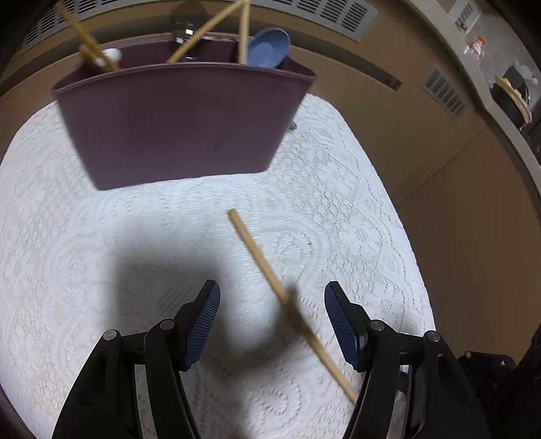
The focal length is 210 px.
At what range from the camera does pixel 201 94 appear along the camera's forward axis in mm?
102

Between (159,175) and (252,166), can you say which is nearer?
(159,175)

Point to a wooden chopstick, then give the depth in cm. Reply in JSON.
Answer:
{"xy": [271, 277], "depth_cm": 15.5}

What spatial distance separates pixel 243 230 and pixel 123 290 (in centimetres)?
10.4

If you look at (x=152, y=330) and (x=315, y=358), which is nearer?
(x=152, y=330)

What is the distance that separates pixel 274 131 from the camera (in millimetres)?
155

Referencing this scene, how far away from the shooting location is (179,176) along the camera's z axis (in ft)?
0.54

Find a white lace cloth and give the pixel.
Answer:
(101, 257)

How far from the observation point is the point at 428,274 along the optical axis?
25.65 inches

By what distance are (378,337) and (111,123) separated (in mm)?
182

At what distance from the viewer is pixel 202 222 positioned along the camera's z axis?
0.16m

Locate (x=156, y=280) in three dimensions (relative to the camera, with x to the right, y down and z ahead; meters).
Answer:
(-0.081, 0.037, 0.127)

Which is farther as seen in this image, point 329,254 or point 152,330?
point 329,254

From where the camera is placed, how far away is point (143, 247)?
0.13m

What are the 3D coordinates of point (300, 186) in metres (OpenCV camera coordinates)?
(0.030, -0.042, 0.207)

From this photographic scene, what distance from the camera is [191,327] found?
7.2 centimetres

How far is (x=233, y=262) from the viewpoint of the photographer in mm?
152

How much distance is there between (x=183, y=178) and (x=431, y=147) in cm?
73.4

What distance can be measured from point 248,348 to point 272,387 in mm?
37
